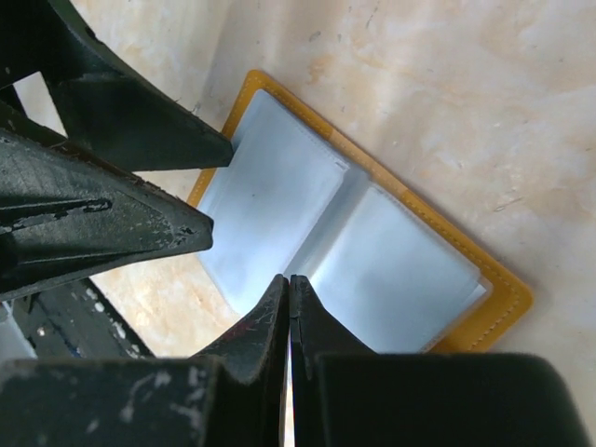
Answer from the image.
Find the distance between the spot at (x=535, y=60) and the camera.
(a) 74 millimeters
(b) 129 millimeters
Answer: b
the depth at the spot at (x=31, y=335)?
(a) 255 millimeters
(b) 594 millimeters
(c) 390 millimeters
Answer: c
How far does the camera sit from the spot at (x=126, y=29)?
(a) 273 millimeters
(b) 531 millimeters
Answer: a
